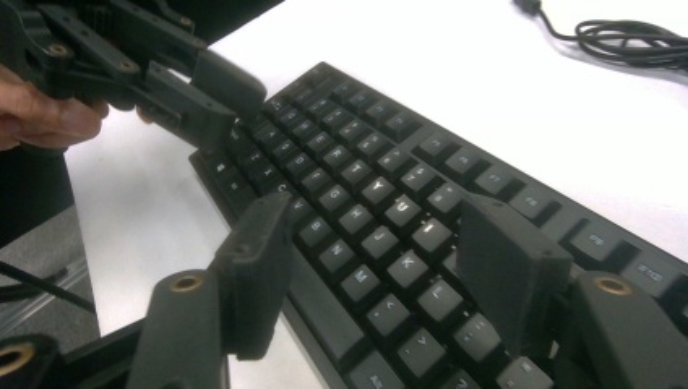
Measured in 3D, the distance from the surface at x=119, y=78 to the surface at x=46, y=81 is 3.0 centimeters.
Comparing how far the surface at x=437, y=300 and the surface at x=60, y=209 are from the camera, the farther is the surface at x=60, y=209.
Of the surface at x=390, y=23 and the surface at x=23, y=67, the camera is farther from the surface at x=390, y=23.
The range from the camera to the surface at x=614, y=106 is 20.0 centimeters.
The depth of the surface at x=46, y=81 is 14.7 centimeters.
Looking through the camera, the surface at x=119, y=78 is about 14.8 centimeters away.
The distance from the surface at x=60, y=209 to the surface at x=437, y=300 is 152.7 centimeters.
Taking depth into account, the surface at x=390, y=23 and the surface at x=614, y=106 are 19.8 centimeters apart.
